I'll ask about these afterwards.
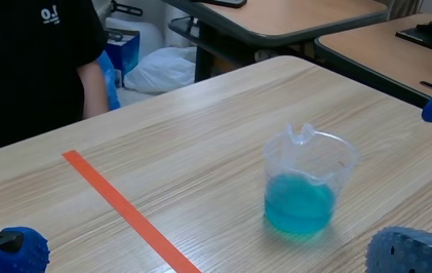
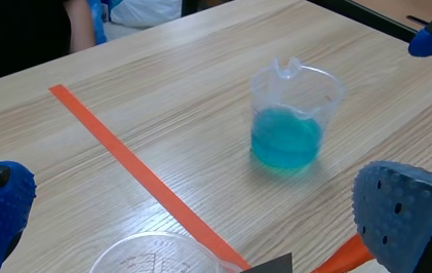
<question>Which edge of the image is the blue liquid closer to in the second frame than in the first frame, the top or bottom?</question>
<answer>top</answer>
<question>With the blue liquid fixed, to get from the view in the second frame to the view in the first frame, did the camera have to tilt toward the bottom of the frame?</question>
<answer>no</answer>
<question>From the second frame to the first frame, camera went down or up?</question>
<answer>up</answer>
